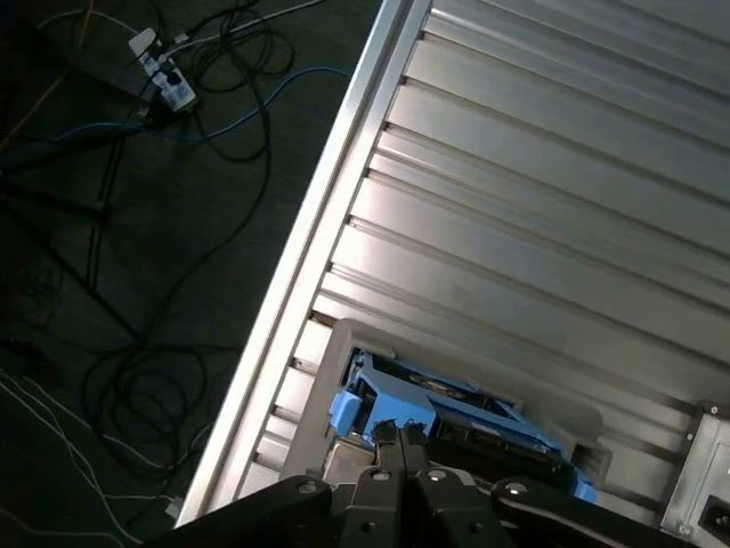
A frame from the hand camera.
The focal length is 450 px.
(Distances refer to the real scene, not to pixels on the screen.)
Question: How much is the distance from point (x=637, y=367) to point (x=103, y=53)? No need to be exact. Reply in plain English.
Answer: Best guess: 141cm.

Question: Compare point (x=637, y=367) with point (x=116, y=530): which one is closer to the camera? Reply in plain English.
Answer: point (x=637, y=367)

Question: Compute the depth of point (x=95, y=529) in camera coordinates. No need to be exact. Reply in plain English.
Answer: Maybe 119cm.

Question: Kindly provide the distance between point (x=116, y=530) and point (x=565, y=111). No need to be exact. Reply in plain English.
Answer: Roughly 142cm in a straight line.

